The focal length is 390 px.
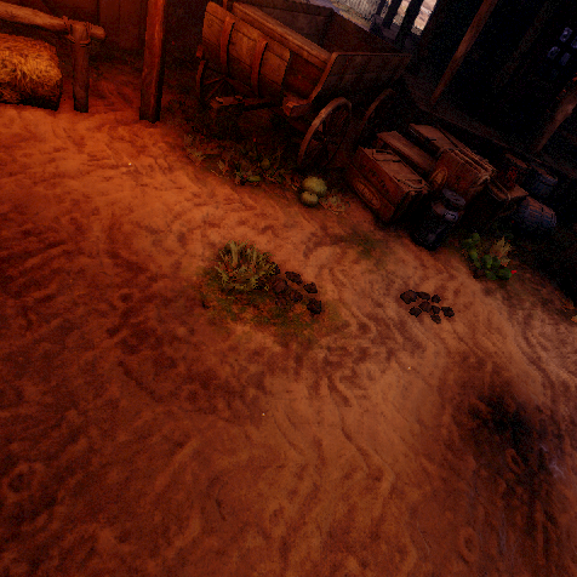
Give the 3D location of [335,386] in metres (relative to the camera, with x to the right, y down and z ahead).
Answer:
(0.41, 0.82, 3.22)

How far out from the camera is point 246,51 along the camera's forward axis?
4.29m

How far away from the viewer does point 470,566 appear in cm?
252

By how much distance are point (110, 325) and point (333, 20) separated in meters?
6.37

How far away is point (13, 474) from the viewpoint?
2209 mm

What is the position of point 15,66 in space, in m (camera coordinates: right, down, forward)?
(-2.77, -2.28, 4.30)

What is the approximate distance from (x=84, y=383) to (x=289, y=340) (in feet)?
5.01

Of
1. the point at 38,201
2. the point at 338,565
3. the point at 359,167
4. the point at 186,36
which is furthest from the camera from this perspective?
the point at 186,36

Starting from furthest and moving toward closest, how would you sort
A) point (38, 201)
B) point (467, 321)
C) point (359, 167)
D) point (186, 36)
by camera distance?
1. point (186, 36)
2. point (359, 167)
3. point (467, 321)
4. point (38, 201)

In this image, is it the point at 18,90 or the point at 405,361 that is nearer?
the point at 405,361

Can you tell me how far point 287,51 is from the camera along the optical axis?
13.3 feet

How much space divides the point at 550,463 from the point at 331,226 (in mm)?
3406

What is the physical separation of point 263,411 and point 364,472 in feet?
2.78

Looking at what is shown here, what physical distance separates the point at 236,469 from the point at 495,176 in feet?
19.0

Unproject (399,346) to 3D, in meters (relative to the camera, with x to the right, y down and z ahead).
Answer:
(1.12, 0.58, 3.78)

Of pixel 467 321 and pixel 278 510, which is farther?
pixel 467 321

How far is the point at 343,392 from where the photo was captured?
3.19 m

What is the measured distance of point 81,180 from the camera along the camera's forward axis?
4.02 metres

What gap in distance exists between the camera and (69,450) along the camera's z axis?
93.1 inches

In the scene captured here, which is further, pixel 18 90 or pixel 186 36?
pixel 186 36

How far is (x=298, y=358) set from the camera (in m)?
3.31

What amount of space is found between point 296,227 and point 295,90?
178 cm

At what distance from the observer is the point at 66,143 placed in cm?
435
